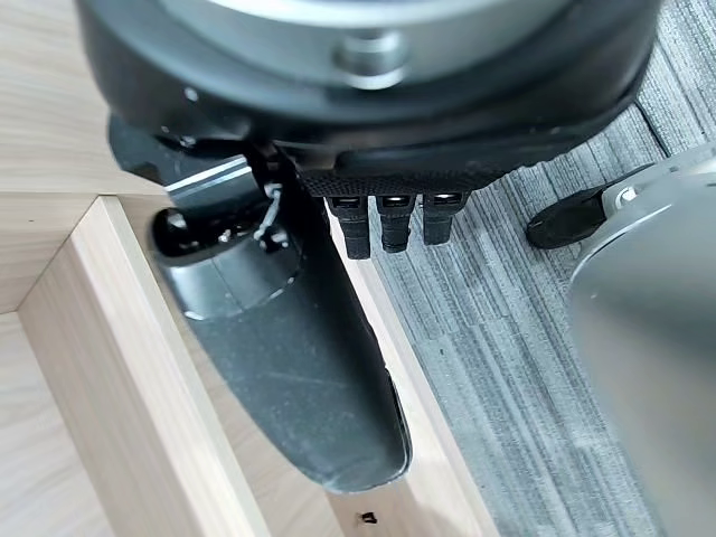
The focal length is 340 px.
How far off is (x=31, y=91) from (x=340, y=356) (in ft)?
0.943

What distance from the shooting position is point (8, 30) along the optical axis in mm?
182

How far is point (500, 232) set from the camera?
2.006 ft

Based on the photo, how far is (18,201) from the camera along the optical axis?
0.915ft

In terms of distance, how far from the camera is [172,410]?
1.116ft

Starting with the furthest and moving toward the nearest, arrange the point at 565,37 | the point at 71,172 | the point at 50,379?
1. the point at 50,379
2. the point at 71,172
3. the point at 565,37

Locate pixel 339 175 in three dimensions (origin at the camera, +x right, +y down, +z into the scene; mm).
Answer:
(-4, -22, 69)

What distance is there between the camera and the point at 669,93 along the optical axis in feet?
1.550

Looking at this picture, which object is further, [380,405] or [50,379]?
[50,379]

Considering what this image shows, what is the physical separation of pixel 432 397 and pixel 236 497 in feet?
1.533

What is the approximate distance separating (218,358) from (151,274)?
33.0 centimetres

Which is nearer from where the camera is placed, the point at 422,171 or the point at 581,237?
the point at 422,171

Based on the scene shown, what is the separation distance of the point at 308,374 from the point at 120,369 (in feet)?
1.305

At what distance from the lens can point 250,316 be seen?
0.061 meters

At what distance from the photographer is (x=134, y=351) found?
0.351m

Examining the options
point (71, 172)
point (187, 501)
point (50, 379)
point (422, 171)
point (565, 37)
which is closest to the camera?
point (565, 37)

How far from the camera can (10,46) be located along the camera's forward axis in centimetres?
19.0

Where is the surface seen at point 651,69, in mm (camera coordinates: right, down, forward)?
(417, -300, 477)

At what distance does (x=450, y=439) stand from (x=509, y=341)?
235mm

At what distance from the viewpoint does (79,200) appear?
317 mm

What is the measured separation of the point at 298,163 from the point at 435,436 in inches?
27.55

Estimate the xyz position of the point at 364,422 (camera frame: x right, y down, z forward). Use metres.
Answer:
(0.002, 0.033, 0.080)

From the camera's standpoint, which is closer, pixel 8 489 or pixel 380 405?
pixel 380 405
